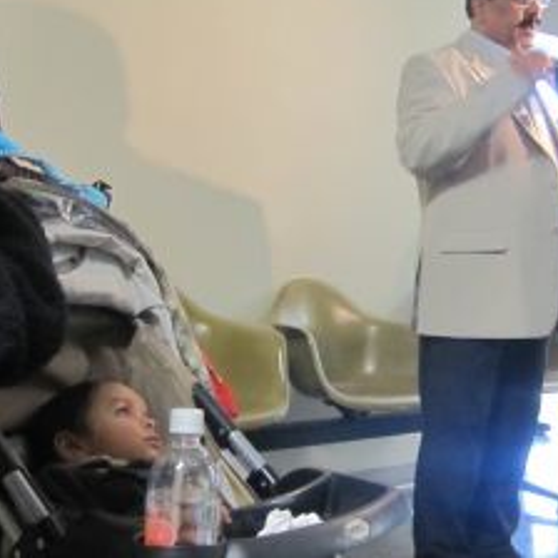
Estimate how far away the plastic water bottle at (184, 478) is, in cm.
119.7
